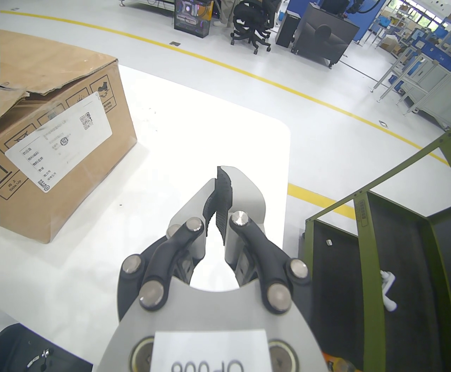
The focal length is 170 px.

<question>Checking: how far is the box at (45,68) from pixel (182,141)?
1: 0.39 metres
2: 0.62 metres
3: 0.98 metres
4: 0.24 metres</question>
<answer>4: 0.24 metres</answer>
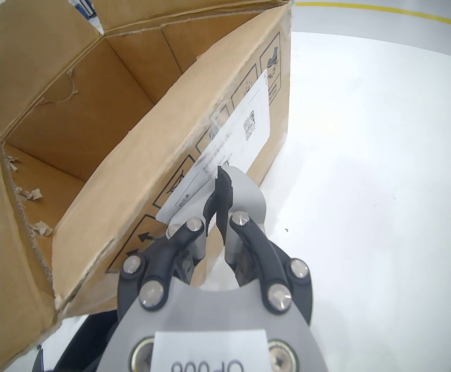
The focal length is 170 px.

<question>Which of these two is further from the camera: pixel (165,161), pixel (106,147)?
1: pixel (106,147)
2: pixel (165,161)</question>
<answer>1: pixel (106,147)</answer>
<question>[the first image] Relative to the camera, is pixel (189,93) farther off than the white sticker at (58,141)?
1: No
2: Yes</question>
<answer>2: Yes</answer>
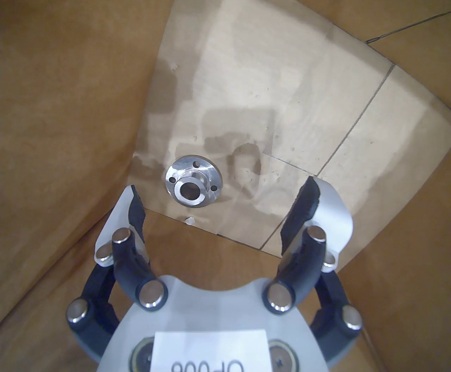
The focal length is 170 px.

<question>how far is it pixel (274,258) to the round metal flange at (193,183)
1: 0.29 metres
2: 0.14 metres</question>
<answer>2: 0.14 metres</answer>
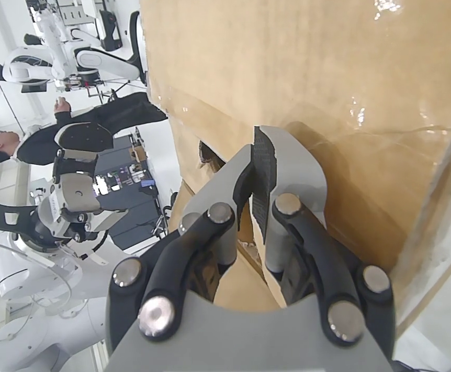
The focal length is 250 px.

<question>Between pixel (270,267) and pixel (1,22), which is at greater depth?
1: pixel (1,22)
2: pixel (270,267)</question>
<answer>1: pixel (1,22)</answer>
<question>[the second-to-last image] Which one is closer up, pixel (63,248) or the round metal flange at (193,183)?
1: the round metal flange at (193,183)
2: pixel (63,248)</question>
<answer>2: pixel (63,248)</answer>
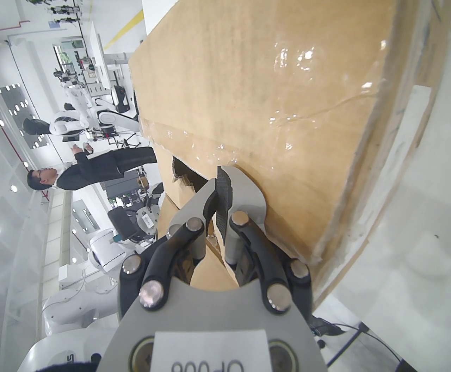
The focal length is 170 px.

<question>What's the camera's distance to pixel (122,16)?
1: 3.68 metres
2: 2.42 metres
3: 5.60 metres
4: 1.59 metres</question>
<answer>2: 2.42 metres</answer>
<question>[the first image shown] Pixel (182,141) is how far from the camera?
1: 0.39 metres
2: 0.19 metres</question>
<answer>1: 0.39 metres</answer>
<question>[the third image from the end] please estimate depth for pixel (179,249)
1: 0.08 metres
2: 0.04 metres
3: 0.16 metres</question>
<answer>3: 0.16 metres</answer>
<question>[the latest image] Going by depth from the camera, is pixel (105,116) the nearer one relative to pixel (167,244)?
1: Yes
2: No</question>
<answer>2: No</answer>
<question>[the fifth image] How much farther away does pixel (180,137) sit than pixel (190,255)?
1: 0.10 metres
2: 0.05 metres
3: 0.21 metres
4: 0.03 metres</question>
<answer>1: 0.10 metres</answer>
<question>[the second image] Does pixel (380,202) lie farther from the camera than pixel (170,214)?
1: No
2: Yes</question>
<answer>2: Yes</answer>
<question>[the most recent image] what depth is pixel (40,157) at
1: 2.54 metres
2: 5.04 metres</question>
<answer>2: 5.04 metres</answer>
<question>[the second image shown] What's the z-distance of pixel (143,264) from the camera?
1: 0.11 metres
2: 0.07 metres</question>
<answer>2: 0.07 metres</answer>
